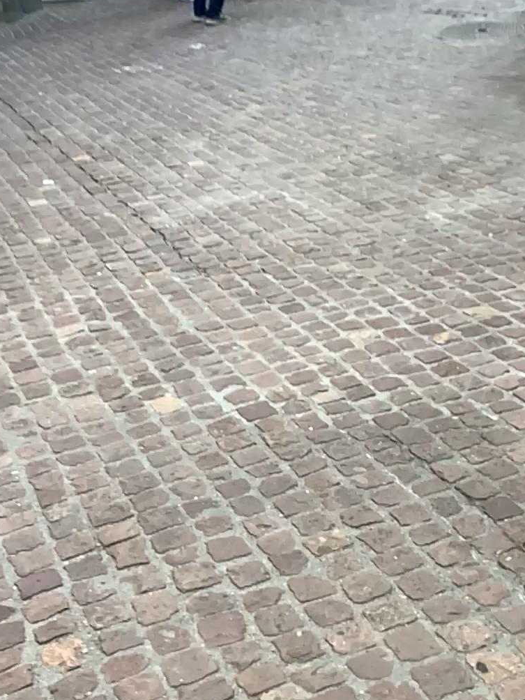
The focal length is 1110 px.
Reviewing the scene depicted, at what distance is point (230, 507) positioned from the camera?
2.81 meters

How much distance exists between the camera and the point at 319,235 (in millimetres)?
4790

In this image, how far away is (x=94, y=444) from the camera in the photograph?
127 inches

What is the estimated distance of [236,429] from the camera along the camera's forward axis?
3.21m

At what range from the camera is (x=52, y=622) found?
95.9 inches

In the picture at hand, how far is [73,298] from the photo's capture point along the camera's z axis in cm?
438

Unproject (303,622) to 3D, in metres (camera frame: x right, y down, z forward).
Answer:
(0.09, 0.58, 2.34)

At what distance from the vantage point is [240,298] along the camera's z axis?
420cm

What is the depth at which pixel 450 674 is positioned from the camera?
7.01ft

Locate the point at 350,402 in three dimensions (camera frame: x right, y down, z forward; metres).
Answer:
(0.26, 0.16, 3.29)

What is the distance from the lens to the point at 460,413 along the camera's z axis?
10.4 feet

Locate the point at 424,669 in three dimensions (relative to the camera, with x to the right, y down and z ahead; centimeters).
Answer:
(32, 63, 216)
